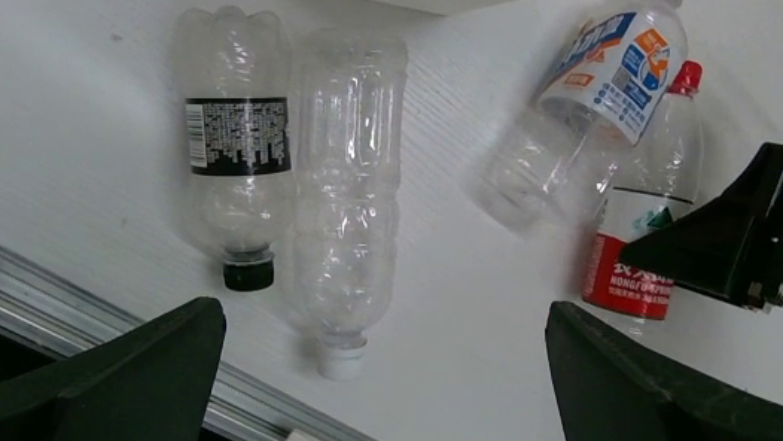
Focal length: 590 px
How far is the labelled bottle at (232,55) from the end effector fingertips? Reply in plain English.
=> I estimate 20.8 cm.
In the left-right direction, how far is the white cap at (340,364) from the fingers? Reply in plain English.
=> Best guess: 3.4 cm to the left.
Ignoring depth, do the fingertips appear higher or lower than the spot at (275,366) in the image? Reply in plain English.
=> In the image, the fingertips appear higher than the spot at (275,366).
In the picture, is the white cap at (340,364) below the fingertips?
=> Yes.
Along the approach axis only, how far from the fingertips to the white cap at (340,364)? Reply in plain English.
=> Still 9.3 cm.
